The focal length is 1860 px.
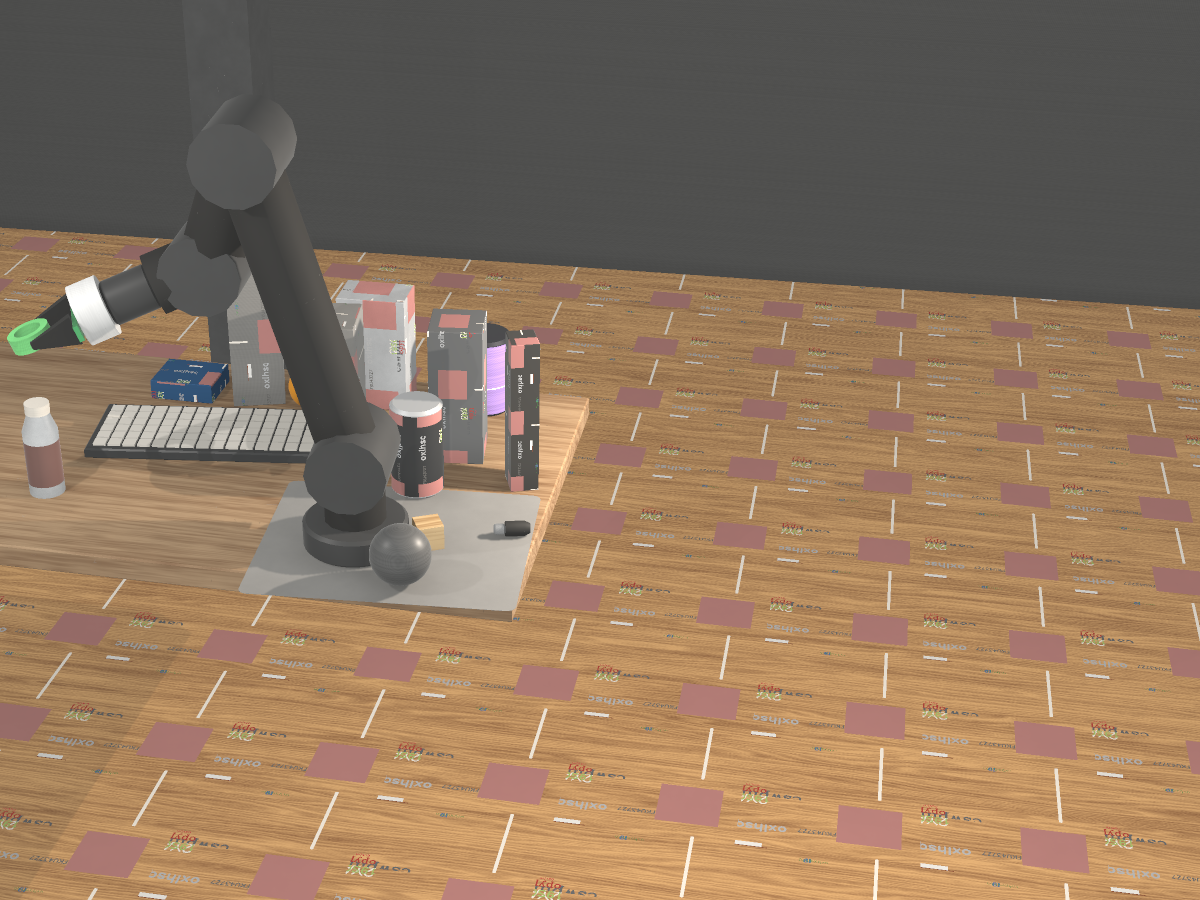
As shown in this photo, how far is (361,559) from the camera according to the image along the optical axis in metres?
2.166

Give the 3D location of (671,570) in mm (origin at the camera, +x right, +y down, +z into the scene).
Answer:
(147, 248, 3813)

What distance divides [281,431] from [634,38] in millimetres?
2740

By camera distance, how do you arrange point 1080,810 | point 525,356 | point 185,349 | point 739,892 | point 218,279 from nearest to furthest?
point 218,279, point 525,356, point 739,892, point 1080,810, point 185,349

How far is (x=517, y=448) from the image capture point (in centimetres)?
231.5

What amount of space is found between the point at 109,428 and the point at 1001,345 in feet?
9.672

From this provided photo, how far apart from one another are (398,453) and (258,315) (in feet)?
1.086

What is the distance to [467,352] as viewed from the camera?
233.0cm

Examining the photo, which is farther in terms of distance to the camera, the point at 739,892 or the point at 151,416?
the point at 739,892

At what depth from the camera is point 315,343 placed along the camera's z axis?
6.787 ft

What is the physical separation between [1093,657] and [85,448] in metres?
2.040

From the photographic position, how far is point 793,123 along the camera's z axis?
4966 millimetres

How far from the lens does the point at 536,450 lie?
2322mm

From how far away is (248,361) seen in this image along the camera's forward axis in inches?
98.59

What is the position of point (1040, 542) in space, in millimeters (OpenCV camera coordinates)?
(937, 197, 3951)

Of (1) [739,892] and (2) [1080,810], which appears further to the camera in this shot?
(2) [1080,810]

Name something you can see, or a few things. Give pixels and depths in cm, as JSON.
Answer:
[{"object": "box", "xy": [190, 381], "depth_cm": 253.5}, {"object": "plug", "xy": [512, 528], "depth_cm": 223.4}]

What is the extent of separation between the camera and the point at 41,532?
2227 millimetres
